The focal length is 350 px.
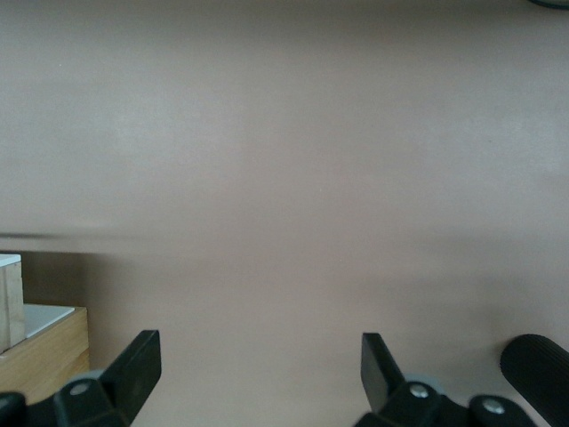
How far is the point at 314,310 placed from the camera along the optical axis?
574 mm

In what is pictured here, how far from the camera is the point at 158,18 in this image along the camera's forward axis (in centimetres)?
52.5

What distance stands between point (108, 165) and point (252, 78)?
0.275m

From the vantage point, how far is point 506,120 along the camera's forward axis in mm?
516

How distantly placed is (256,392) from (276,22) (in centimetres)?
60.9

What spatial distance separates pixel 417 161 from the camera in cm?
53.2

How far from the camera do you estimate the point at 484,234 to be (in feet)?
1.773

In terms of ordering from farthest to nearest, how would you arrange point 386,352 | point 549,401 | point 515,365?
point 515,365 → point 549,401 → point 386,352

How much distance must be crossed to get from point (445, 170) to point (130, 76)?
0.516 m

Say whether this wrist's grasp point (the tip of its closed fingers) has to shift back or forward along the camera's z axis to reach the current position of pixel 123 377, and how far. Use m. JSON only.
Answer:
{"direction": "back", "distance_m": 0.047}

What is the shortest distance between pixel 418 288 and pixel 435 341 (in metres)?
0.096

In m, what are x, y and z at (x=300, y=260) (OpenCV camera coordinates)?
(0.023, 0.074, 0.563)

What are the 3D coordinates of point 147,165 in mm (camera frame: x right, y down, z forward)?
(-227, -81, 557)

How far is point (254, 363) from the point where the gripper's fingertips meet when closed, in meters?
0.474

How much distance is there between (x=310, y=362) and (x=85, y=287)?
0.410 metres

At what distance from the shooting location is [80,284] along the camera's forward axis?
59.2 cm

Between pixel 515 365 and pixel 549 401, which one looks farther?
pixel 515 365

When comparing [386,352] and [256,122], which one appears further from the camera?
[256,122]

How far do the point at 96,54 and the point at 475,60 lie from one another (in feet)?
1.910

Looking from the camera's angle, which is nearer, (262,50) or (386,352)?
(386,352)

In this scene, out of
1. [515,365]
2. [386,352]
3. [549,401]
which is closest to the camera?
[386,352]

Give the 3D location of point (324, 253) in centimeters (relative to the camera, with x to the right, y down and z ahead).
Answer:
(6.0, 6.2, 55.9)

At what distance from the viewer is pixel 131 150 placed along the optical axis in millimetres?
555

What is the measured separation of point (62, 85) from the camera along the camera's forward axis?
54.7cm

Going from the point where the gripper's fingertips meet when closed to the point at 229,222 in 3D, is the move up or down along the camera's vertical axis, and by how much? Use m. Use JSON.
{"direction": "up", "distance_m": 0.047}

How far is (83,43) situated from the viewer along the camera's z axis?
53.6 centimetres

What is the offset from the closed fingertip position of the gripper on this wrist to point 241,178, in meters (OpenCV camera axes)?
(-0.062, -0.118, 0.387)
